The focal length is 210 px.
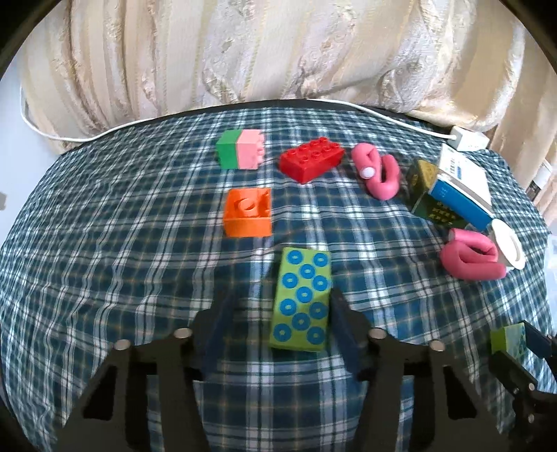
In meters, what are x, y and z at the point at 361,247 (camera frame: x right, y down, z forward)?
(0.060, 0.009, 0.148)

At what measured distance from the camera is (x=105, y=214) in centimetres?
17.2

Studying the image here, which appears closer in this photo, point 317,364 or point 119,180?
point 317,364

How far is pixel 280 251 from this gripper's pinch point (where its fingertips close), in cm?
2.8

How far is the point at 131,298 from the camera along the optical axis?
120 millimetres

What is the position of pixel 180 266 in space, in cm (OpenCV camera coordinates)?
(-7.0, 2.2, 13.8)

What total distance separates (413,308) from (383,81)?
0.369m

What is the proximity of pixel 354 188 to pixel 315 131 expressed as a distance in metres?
0.120

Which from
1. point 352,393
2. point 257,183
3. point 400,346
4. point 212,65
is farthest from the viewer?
point 212,65

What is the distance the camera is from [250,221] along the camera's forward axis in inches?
5.45

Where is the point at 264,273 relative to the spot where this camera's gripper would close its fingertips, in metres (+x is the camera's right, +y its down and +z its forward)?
(-0.009, -0.011, 0.004)

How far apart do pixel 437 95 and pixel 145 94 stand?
23.88 inches

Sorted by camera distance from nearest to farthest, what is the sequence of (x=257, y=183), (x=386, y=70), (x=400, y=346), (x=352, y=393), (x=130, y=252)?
1. (x=400, y=346)
2. (x=352, y=393)
3. (x=130, y=252)
4. (x=257, y=183)
5. (x=386, y=70)

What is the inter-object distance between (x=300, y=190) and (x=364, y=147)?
9.1 centimetres

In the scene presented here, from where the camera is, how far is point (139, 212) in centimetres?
17.2

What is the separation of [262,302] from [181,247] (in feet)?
0.246

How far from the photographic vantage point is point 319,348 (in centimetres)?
9.5

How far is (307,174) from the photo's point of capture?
0.613 feet

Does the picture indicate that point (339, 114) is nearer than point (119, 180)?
No

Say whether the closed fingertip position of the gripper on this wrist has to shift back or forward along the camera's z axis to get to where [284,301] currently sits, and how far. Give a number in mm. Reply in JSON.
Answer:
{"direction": "back", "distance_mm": 20}

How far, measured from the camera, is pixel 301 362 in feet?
0.332

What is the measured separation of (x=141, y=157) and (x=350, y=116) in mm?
337

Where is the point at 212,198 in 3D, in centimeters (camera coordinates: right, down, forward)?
(-5.9, -3.3, 18.2)

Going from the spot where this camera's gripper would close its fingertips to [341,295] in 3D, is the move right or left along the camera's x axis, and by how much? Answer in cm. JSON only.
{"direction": "right", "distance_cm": 3.3}

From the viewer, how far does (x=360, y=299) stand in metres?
0.124

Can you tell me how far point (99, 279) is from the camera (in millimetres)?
126

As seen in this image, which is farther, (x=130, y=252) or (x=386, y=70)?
(x=386, y=70)
